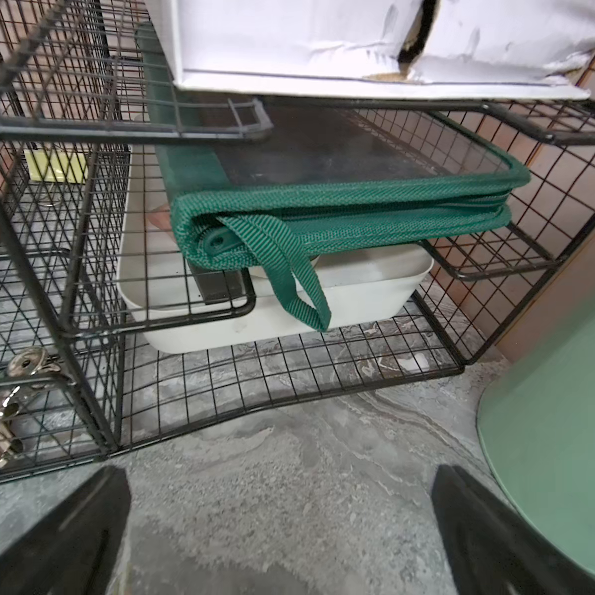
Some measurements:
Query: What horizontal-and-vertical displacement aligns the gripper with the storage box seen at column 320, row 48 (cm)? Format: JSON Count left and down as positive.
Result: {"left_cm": -0.9, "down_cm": -10.5}
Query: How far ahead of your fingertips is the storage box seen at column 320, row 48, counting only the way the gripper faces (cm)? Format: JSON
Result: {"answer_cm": 5.8}
